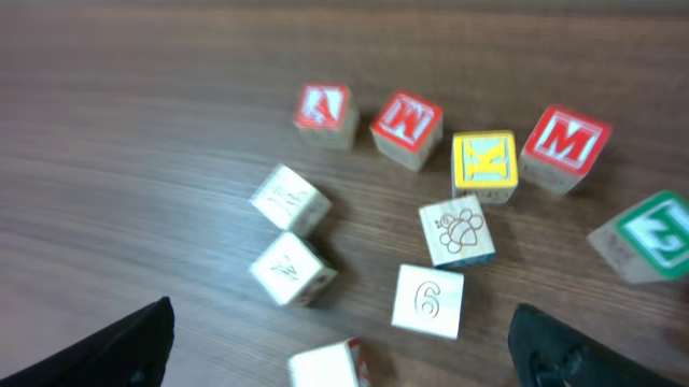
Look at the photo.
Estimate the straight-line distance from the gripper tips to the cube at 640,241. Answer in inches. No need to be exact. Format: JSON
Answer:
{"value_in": 6}
